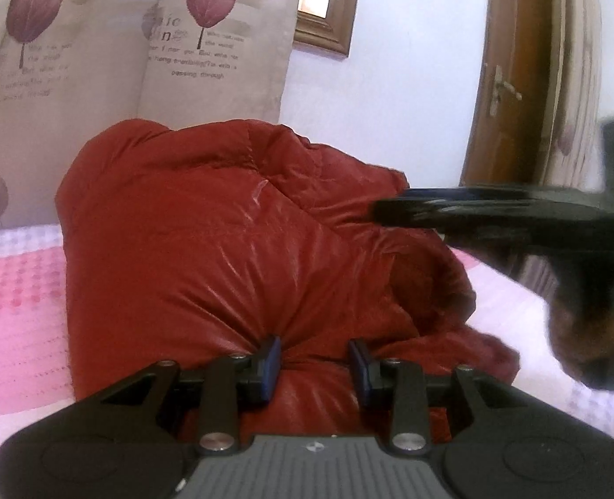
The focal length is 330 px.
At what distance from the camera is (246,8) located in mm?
410

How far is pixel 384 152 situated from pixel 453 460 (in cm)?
73.3

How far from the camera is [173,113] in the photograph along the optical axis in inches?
17.27

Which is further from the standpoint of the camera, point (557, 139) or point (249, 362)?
point (557, 139)

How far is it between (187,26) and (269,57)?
0.15 meters

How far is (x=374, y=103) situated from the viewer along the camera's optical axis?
64.7 cm

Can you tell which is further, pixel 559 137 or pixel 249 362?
pixel 559 137

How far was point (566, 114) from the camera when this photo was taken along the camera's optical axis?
91.7 centimetres

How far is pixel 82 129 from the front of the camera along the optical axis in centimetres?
37.9

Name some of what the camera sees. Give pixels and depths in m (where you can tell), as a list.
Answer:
- pink bed (6, 292)
- shiny red padded jacket (213, 257)
- wooden door (520, 81): 0.896 m

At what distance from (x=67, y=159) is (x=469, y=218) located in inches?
20.31

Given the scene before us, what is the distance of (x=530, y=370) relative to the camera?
27.2 cm

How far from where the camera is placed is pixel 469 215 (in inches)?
5.70

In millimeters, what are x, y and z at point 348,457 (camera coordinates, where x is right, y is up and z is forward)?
(8, -40, 54)

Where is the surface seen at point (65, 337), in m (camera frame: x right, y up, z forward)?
(-0.217, -0.074, 0.227)

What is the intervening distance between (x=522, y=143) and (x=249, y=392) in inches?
52.90

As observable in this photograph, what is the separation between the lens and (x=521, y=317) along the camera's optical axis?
0.38 m

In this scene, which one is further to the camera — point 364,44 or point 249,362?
point 364,44
